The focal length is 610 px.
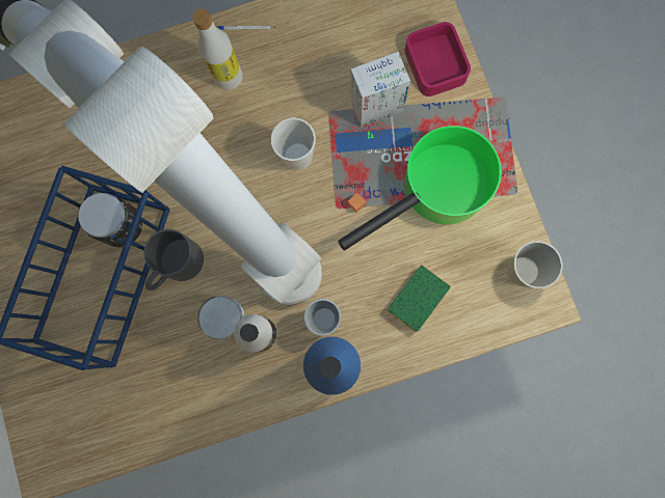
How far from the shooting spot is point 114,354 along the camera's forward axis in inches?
46.01

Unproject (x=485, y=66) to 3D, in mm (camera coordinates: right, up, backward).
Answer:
(478, 568, -1913)

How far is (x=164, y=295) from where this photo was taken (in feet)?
3.926

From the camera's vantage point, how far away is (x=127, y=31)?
1967mm

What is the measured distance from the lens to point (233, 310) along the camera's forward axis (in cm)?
115.3

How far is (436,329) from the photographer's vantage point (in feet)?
3.842

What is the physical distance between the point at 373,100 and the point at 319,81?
185 millimetres

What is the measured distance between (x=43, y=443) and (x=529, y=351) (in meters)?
1.275

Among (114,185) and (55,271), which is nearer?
(114,185)

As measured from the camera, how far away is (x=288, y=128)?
116.3 centimetres

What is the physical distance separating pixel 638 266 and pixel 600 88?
557mm

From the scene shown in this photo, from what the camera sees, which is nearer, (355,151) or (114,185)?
(114,185)

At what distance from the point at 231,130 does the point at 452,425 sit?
3.452 feet

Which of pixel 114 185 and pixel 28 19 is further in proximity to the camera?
pixel 114 185

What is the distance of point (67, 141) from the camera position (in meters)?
1.252

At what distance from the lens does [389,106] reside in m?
1.179

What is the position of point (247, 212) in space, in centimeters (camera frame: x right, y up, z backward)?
(-10.7, 4.7, -77.7)

